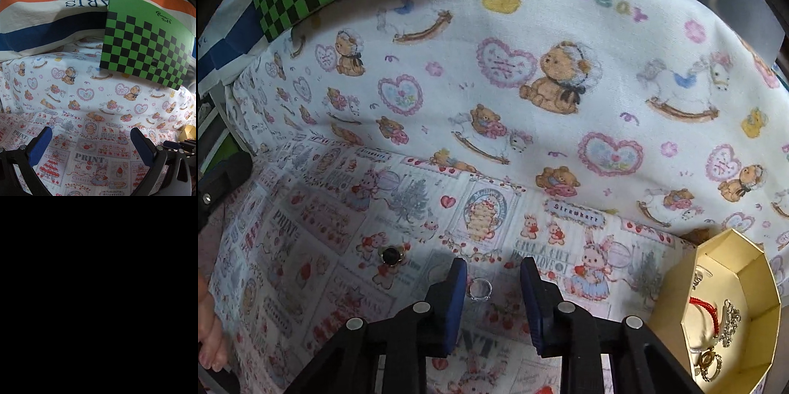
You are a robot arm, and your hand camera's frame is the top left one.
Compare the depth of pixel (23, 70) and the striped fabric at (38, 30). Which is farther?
Pixel (23, 70)
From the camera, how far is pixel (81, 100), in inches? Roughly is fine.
8 inches
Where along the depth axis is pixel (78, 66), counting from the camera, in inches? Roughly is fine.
6 inches
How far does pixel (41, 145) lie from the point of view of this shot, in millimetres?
72 millimetres
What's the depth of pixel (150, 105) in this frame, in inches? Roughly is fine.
8 inches
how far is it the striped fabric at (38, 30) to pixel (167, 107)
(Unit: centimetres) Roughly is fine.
35 centimetres
